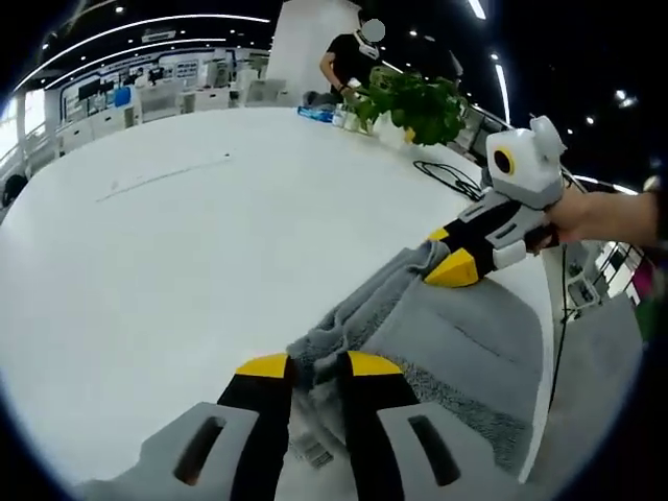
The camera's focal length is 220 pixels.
Q1. If you stretched a string from pixel (477, 148) straight to the white table located at (157, 240), how long would it be? Give it in inches. Number only.
A1. 274.9

Q2. Depth estimate for the potted plant located at (412, 104), please. Give it in inches. Number only.
A2. 18.9

Q3. I need to know which of the grey towel located at (459, 334) and the white table located at (157, 240) is farther from the camera.
A3. white table

Q4. So how far away from us is pixel (445, 262) in this picture? Give it in inches. Number only.
A4. 7.0

Q5. Estimate depth: pixel (477, 148). Give it in inches. Number only.
A5. 184.2

Q6. camera distance: pixel (332, 253) less than pixel (400, 285)?
A6. No.

Q7. camera to pixel (277, 93) distance pls
Give it in inches. Number only.
A7. 87.0

Q8. Is the camera closer to pixel (239, 229) than to pixel (263, 333)?
A8. No.

